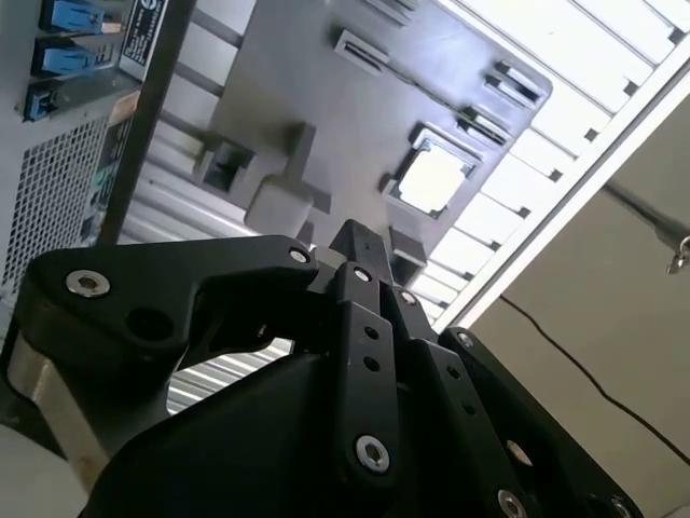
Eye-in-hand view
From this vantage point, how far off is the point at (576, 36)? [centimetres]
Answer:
Approximately 30.6 centimetres.
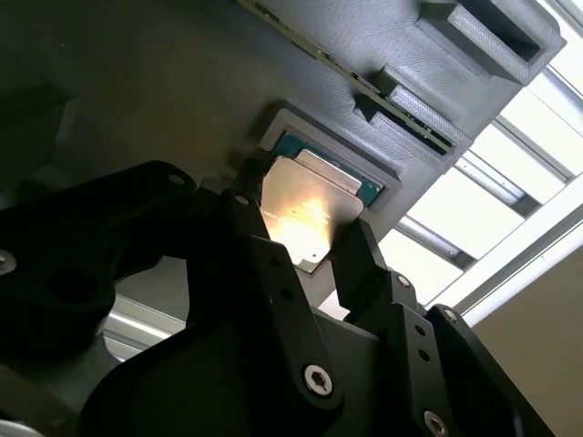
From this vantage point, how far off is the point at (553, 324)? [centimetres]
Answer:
Approximately 21.6 centimetres.
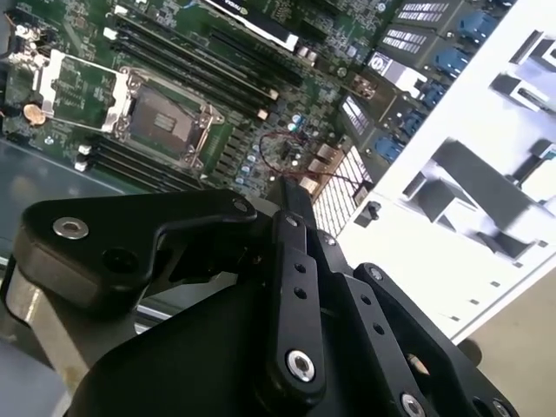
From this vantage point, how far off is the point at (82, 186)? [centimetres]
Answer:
Approximately 34.8 centimetres.
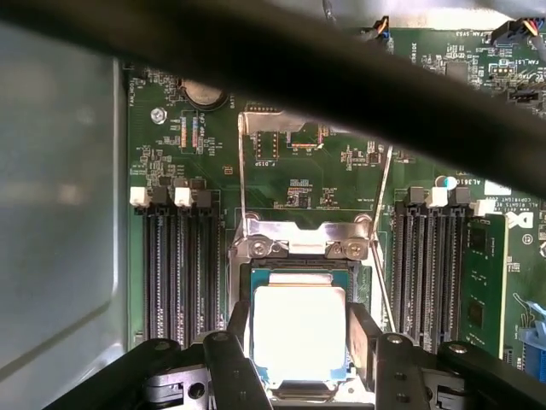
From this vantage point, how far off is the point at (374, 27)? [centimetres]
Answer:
Approximately 14.8 centimetres.
